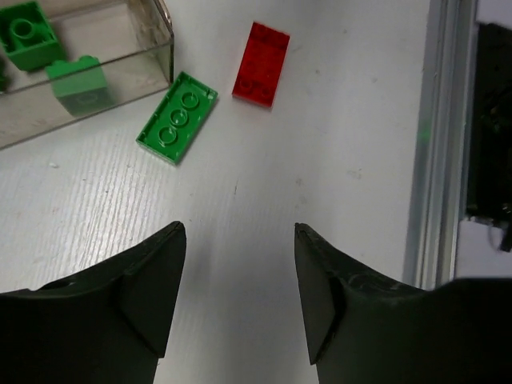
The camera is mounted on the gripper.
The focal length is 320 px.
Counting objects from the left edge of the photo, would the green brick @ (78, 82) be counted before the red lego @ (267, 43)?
yes
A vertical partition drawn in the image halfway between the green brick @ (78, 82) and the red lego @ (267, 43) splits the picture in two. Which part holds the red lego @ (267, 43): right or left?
right
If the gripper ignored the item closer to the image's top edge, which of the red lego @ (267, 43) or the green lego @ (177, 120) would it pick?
the green lego
